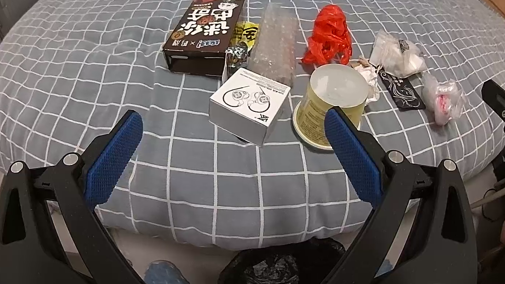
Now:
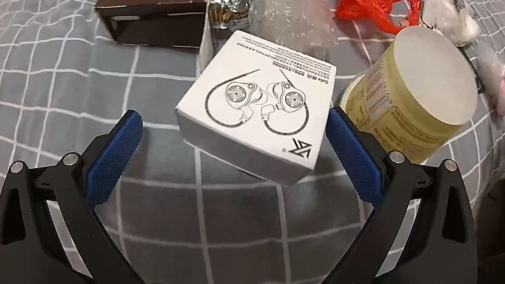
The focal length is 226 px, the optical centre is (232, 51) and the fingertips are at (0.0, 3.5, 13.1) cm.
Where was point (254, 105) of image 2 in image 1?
[245, 99]
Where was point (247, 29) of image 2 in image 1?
[246, 67]
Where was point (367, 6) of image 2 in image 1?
[316, 55]
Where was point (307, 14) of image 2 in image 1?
[278, 60]
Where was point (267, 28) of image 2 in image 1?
[256, 67]
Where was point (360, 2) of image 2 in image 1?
[312, 52]
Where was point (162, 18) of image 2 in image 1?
[200, 58]
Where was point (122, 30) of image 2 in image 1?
[173, 64]
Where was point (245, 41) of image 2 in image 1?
[244, 73]
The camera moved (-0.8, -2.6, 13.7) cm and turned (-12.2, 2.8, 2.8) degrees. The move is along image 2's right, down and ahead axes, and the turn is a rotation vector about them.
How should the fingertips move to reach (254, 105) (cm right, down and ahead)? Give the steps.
Same point in image 1: (245, 99)
Lens distortion: small
Without the rotation = (245, 99) rotated by (12.2, -2.8, -2.8) degrees = (235, 50)
Shift in y = 50 - 105 = -55 px
Pixels from centre = 50 - 51 = -1 px
Depth = (focal length · move down - pixels from centre · move ahead) / shift = (226 · (-2.6) - (-1) · 13.7) / (-55) = (-587.6 - (-13.7)) / (-55) = -573.9 / (-55) = 10.4 cm
Right of the camera = (x - centre x) · depth / focal length = (254 - 232) · 10.4 / 226 = 1.0 cm
Down from the camera = (y - centre y) · depth / focal length = (105 - 51) · 10.4 / 226 = 2.5 cm
From the fingertips = (right, down, depth) - fingertips = (1.0, 2.5, 10.4) - (0.0, 3.5, 13.1) = (1.0, -1.0, -2.7) cm
Between the fingers? maybe
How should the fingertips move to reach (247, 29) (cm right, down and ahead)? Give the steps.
Same point in image 1: (246, 67)
Lens distortion: too large to triangulate
Depth by eye ≈ 15.6 cm
Right of the camera = (x - centre x) · depth / focal length = (247 - 232) · 15.6 / 226 = 1.0 cm
Down from the camera = (y - centre y) · depth / focal length = (29 - 51) · 15.6 / 226 = -1.5 cm
From the fingertips = (right, down, depth) - fingertips = (1.0, -1.5, 15.6) - (0.0, 3.5, 13.1) = (1.0, -5.0, 2.5) cm
Between the fingers? no
